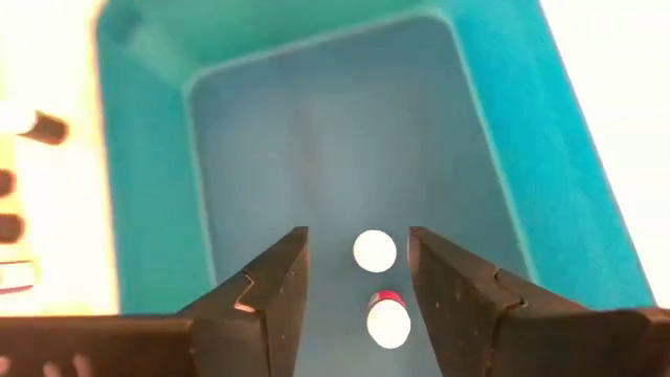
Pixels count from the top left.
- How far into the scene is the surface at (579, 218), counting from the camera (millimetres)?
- 132 mm
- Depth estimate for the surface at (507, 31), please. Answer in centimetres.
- 15.1 cm
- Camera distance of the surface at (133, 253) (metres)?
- 0.144 m
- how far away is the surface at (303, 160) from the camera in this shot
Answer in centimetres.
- 19.6 cm
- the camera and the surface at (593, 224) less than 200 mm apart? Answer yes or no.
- yes
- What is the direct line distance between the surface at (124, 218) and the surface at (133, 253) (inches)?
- 0.6 in
